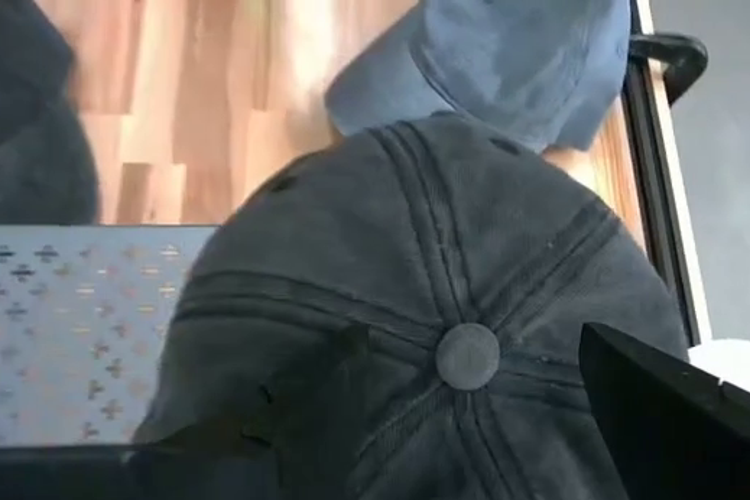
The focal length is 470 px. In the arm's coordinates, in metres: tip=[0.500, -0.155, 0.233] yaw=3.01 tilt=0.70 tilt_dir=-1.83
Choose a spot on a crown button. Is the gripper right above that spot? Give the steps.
Crown button: pixel (468, 354)
Where the gripper would land: (481, 340)
Error right in the picture ≈ -0.004 m
Error up in the picture ≈ -0.003 m
Picture right, in the arm's axes = (cos(yaw), sin(yaw)) = (cos(3.01), sin(3.01)) = (-0.991, 0.131)
Picture up, in the arm's axes = (-sin(yaw), cos(yaw)) = (-0.131, -0.991)
Move = error right × picture right + error up × picture up = -0.004 × (-0.991, 0.131) + (-0.003) × (-0.131, -0.991) = (0.004, 0.002) m
Goal = tip + move = (0.500, -0.155) + (0.004, 0.002) = (0.504, -0.153) m
Distance to move = √(0.004² + 0.002²) = 0.004 m
Lined up (within 0.02 m)? 0.004 < 0.02, so yes
